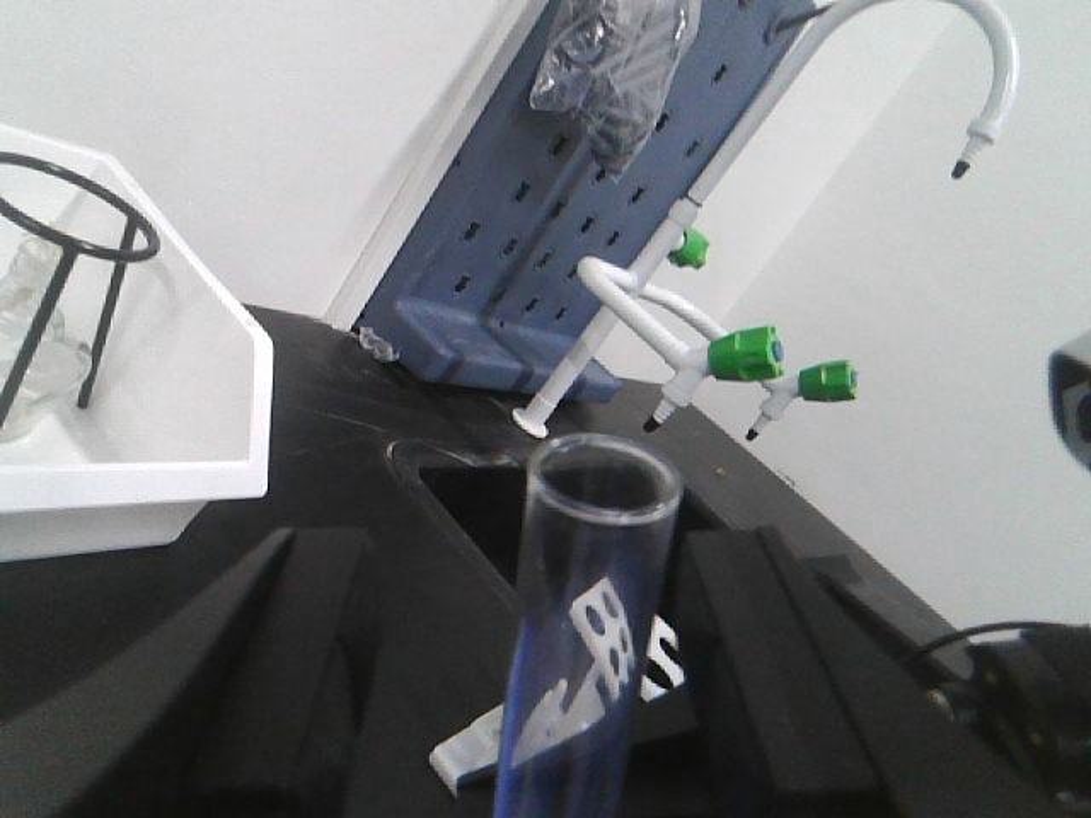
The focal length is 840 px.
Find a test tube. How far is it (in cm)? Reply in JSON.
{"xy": [600, 512], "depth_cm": 11.9}
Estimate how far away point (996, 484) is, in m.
1.22
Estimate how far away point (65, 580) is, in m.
0.37
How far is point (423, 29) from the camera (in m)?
0.67
